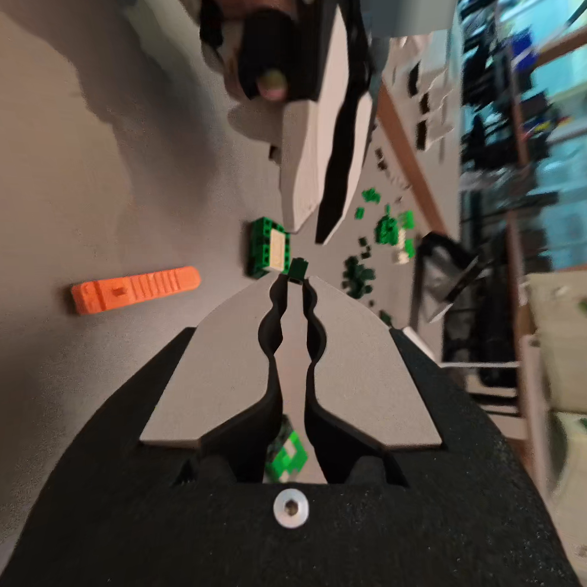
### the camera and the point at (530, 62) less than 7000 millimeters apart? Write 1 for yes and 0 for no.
1

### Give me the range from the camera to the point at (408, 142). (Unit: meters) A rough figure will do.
Approximately 0.53 meters

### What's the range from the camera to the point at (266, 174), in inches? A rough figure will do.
Approximately 11 inches

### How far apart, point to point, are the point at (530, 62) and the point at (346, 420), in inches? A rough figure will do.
Approximately 172 inches

